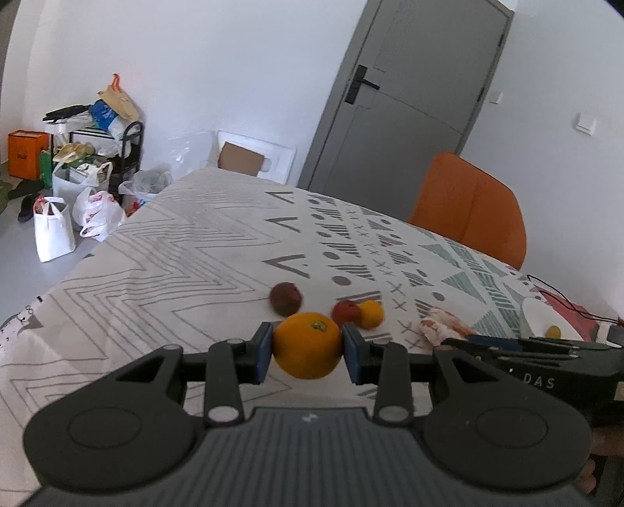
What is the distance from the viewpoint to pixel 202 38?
1133mm

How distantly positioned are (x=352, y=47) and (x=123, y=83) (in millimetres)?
1315

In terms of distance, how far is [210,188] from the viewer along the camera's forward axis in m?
0.355

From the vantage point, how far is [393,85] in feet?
4.396

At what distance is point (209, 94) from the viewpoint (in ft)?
4.347

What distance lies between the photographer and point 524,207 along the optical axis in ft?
3.359

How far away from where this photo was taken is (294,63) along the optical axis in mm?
1269

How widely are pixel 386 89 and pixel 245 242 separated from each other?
1.495 m

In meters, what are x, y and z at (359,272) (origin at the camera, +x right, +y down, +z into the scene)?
(0.052, 0.012, 0.296)

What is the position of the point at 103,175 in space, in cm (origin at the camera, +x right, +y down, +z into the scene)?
(-102.2, -42.5, 113.2)

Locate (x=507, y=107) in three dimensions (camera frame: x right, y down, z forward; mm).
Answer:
(1087, -843, 1146)

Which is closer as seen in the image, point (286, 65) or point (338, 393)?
point (338, 393)

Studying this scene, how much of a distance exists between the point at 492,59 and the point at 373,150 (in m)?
1.053

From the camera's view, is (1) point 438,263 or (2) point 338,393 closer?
(2) point 338,393

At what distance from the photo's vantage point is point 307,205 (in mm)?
408

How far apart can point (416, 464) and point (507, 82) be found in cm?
188.9

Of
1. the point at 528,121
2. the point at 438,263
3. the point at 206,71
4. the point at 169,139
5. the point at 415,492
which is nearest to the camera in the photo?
the point at 415,492

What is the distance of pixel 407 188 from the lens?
65.80 inches

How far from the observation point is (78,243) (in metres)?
1.042

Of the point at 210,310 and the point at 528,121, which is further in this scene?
the point at 528,121

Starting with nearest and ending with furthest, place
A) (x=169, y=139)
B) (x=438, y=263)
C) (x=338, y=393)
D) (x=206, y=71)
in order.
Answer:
(x=338, y=393) → (x=438, y=263) → (x=206, y=71) → (x=169, y=139)

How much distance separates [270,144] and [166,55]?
82.9cm

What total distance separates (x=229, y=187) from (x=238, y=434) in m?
0.368
